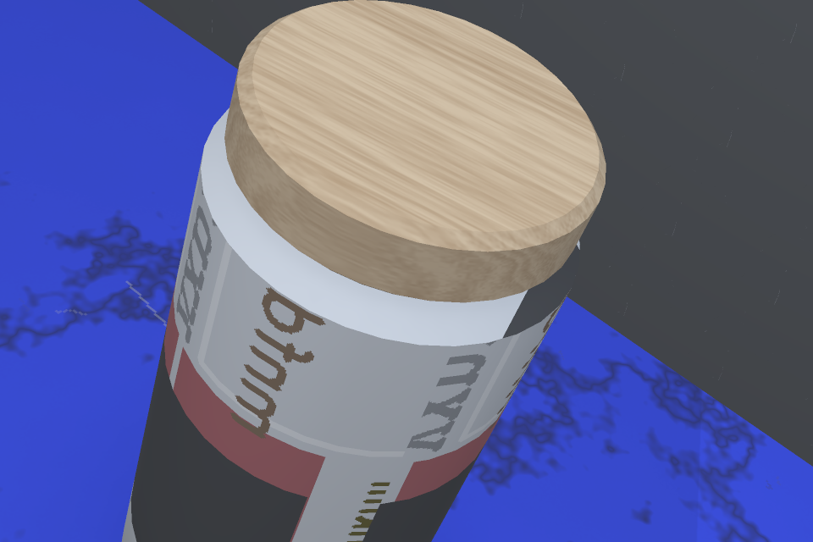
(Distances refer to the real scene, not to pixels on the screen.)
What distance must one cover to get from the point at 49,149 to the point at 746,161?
346 millimetres

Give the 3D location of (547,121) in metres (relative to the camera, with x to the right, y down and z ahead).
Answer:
(0.023, -0.025, 0.190)

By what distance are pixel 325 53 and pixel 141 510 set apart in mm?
110

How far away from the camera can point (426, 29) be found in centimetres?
20.0

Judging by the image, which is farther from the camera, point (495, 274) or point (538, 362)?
point (538, 362)

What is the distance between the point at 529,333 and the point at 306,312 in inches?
1.47

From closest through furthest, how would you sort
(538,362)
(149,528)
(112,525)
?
1. (149,528)
2. (112,525)
3. (538,362)

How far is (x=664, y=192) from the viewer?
601mm

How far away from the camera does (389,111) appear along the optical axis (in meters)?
0.179

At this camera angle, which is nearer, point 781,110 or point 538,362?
point 538,362

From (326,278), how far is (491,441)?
0.170m

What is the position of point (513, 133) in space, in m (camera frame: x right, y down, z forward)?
(0.017, -0.022, 0.185)

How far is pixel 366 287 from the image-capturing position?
0.567 ft

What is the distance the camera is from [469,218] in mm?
167

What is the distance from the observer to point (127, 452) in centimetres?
29.4

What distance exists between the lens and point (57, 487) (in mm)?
282

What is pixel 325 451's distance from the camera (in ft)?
0.633
